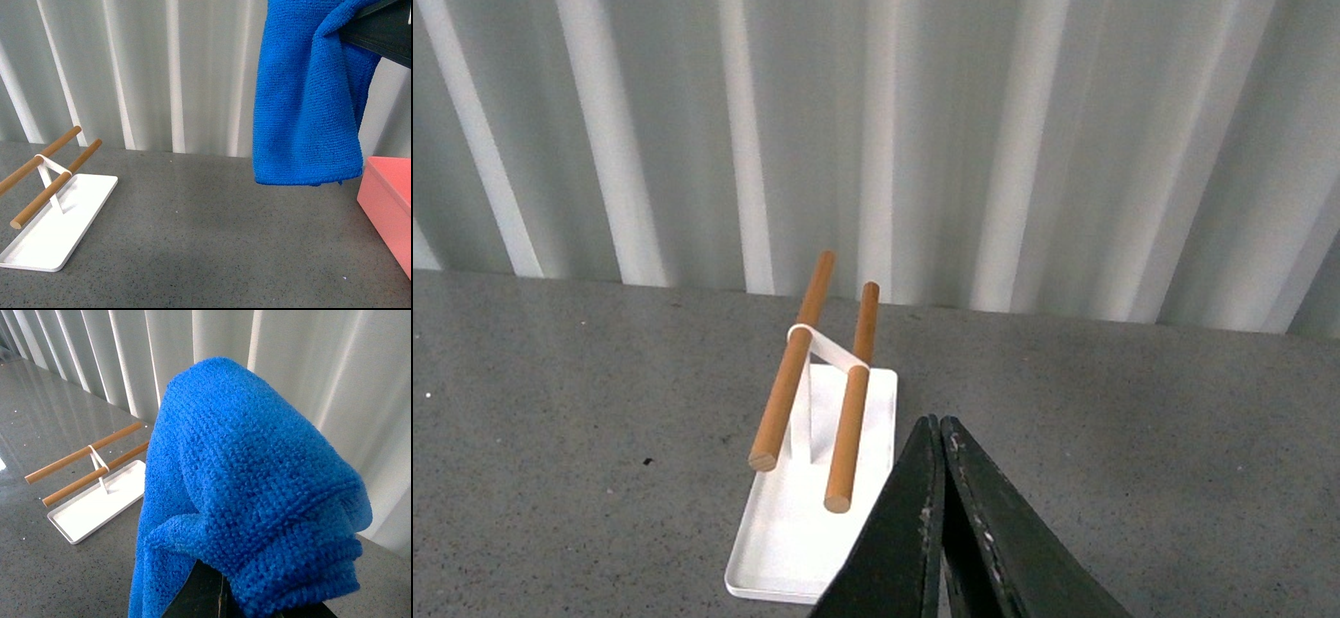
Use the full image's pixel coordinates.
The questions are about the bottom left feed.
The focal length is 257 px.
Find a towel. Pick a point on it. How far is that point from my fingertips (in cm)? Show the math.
Where the fingertips would meet: at (225, 524), depth: about 10.0 cm
Towel: at (256, 496), depth: about 6.6 cm
Forward = object depth - fingertip depth = 6.6 - 10.0 = -3.4 cm
Right of the fingertips: about 0.5 cm
Down from the fingertips: about -1.5 cm
Straight-line distance = sqrt(forward^2 + right^2 + down^2) = sqrt((-3.4)^2 + 0.5^2 + (-1.5)^2) = 3.7 cm
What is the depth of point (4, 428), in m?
0.822
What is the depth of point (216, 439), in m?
0.075
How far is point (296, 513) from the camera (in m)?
0.063
